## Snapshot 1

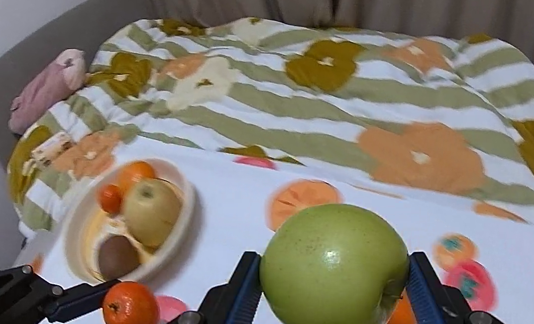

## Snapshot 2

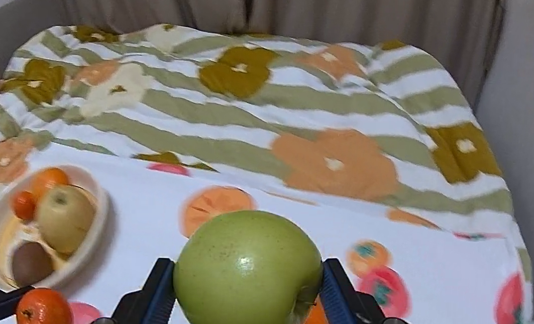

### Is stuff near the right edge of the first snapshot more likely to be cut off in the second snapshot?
no

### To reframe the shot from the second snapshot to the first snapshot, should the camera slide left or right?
left

